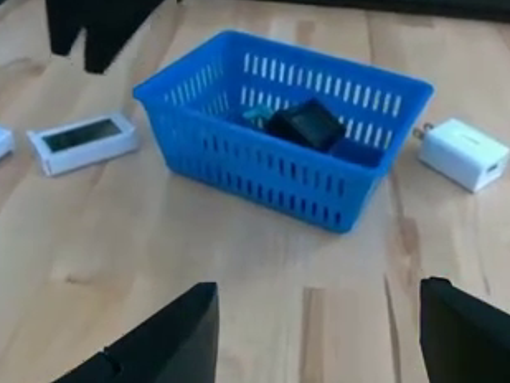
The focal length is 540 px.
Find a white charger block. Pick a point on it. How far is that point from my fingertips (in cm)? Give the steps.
Where the fingertips would meet: pixel (332, 309), depth ≈ 10.9 cm
White charger block: pixel (464, 154), depth ≈ 34.8 cm
Ahead = object depth - fingertip depth = 34.8 - 10.9 = 23.9 cm
Right of the fingertips ≈ 10.9 cm
Down from the fingertips ≈ -6.0 cm
Distance = √(ahead² + right² + down²) = √(23.9² + 10.9² + (-6.0)²) = 26.9 cm
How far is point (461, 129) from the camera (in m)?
0.37
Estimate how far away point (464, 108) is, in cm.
43.7
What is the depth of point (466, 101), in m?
0.45
